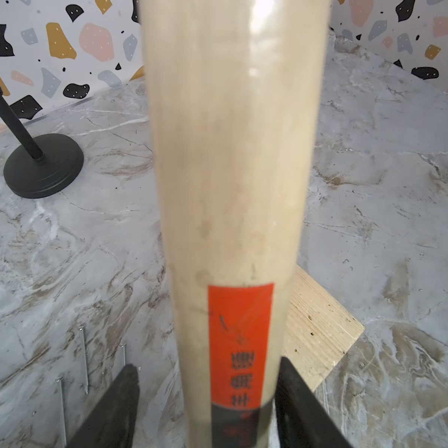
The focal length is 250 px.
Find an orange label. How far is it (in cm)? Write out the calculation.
Location: (240, 342)
Endpoints: (209, 365), (265, 365)
Size in the image = 265 − 209 = 56 px
Real size ≈ 1.4 cm
Depth = focal length × real size / size in the image = 250 × 1.4 / 56 = 6.2 cm
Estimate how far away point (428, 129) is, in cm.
37.2
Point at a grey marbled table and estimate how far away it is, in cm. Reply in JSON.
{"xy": [425, 193], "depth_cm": 31.8}
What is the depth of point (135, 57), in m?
0.50
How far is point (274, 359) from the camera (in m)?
0.07
